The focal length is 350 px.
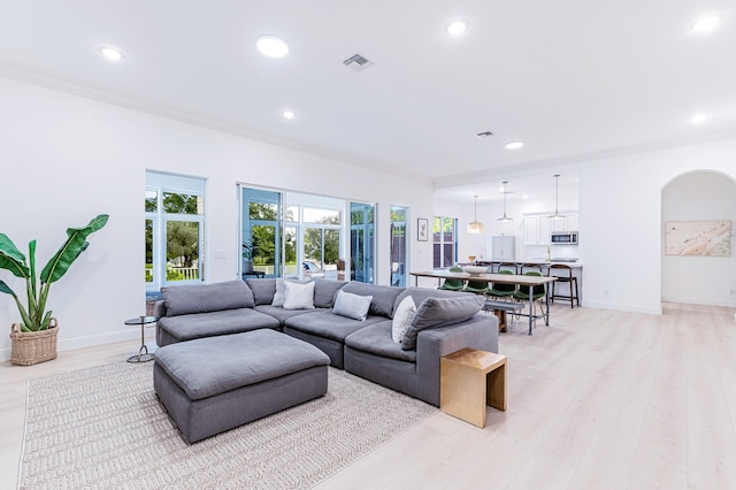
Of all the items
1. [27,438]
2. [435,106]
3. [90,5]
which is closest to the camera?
[27,438]

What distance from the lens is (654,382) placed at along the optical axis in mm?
3004

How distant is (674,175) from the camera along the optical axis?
5.62 metres

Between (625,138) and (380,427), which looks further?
(625,138)

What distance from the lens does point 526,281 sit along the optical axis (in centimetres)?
479

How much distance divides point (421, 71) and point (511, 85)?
41.8 inches

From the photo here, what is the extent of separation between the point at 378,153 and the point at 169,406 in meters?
5.29

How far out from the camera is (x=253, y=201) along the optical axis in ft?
18.1

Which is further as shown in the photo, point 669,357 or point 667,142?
point 667,142

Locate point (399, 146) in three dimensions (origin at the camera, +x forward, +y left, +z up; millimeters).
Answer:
(6117, -556, 1730)

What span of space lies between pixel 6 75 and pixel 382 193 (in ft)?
18.7

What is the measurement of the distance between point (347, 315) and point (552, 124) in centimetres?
396

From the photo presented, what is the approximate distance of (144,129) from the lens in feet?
14.2

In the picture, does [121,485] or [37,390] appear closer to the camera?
[121,485]

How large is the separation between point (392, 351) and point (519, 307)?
2594 mm

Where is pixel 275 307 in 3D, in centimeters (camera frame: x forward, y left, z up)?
(441, 117, -80)

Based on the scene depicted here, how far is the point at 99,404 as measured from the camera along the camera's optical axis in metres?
2.57

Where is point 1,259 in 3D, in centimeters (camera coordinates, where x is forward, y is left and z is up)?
(321, 339, -13)

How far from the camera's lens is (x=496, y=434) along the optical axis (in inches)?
86.4

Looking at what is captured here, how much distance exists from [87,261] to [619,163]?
8.13m

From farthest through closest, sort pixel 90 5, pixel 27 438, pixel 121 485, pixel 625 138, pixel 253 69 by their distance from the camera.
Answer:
1. pixel 625 138
2. pixel 253 69
3. pixel 90 5
4. pixel 27 438
5. pixel 121 485

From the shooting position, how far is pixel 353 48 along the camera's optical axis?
310 cm

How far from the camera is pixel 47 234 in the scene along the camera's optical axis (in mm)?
3734
